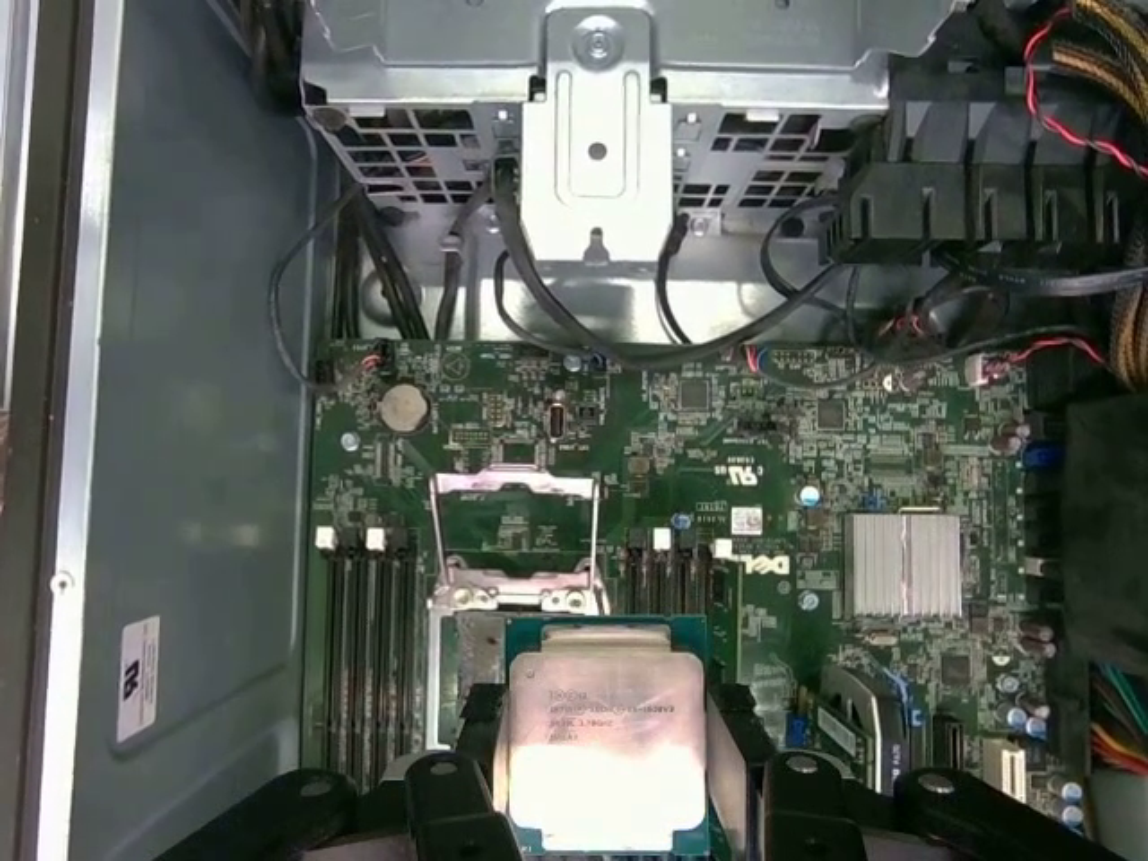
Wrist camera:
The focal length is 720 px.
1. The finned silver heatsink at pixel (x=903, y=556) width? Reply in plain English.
The finned silver heatsink at pixel (x=903, y=556) is approximately 47 millimeters in width.
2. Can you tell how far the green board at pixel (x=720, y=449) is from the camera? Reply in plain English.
In camera coordinates, the green board at pixel (x=720, y=449) has a depth of 301 millimeters.
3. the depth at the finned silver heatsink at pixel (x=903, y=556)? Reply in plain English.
The range from the camera to the finned silver heatsink at pixel (x=903, y=556) is 288 millimeters.
